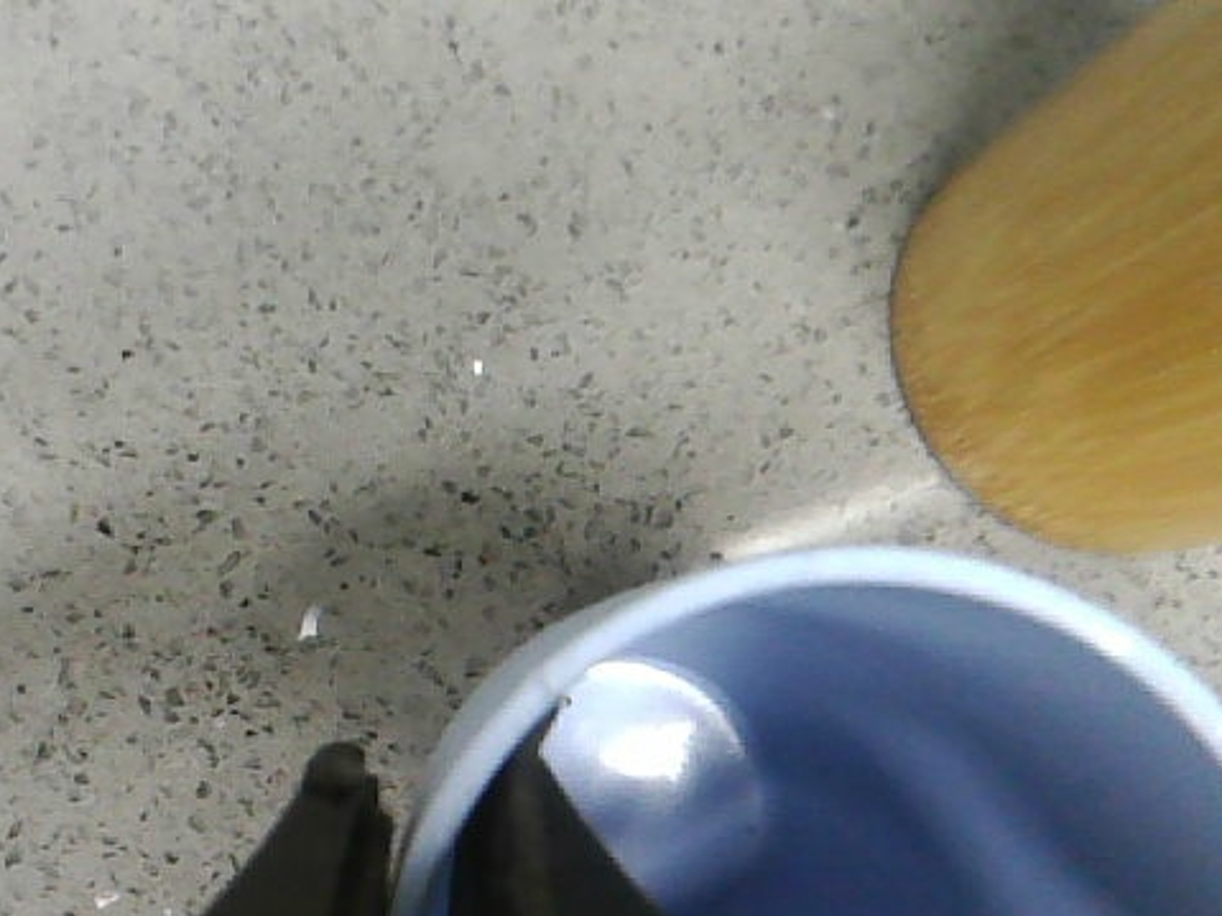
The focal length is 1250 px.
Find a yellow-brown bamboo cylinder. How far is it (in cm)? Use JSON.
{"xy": [1080, 274], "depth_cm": 17.4}
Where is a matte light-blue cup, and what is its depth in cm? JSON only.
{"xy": [932, 802], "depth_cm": 15.4}
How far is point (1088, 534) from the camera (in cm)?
21.3
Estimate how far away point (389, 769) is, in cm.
20.8
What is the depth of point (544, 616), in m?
0.214
